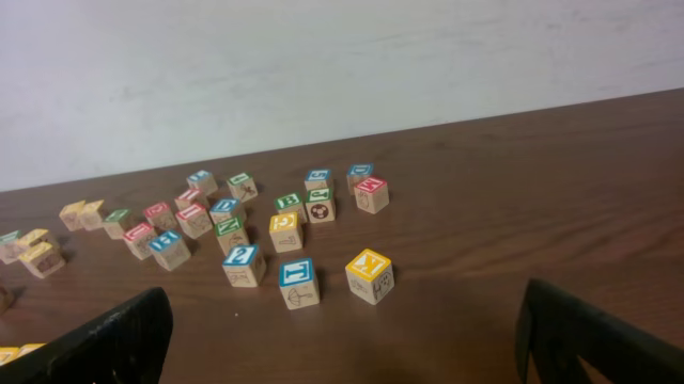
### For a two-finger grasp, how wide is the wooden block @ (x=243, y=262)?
4.1 cm

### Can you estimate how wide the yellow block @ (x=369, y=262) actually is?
2.8 cm

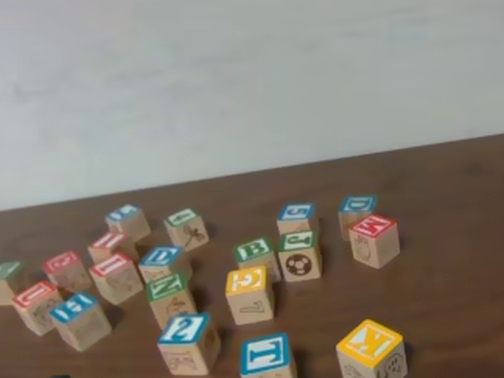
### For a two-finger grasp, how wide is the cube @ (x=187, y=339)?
4.1 cm

